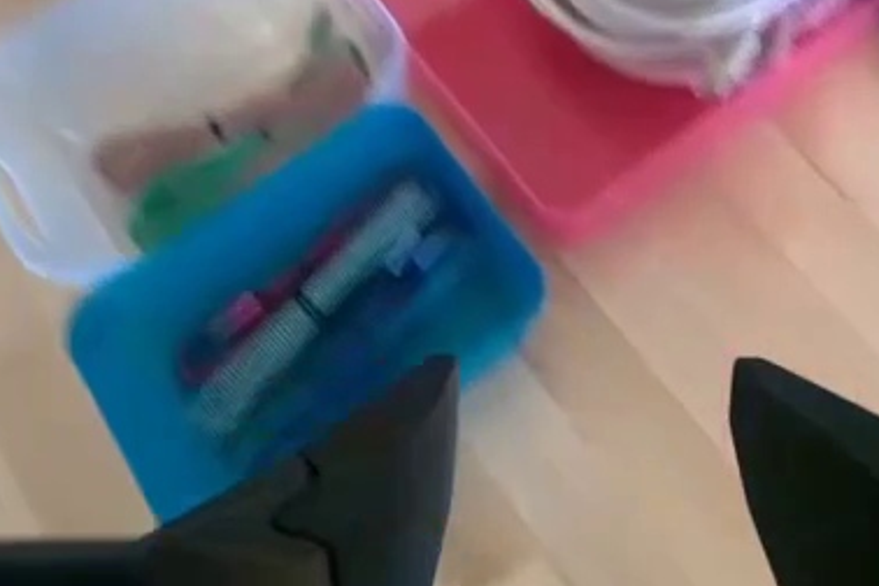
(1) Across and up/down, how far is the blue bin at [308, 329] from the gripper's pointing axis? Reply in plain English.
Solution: The in-plane displacement from the gripper axis to the blue bin at [308, 329] amounts to 0.121 meters to the left and 0.107 meters down.
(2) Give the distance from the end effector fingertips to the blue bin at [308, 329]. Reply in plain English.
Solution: The blue bin at [308, 329] sits 0.290 meters from the gripper's fingertips.
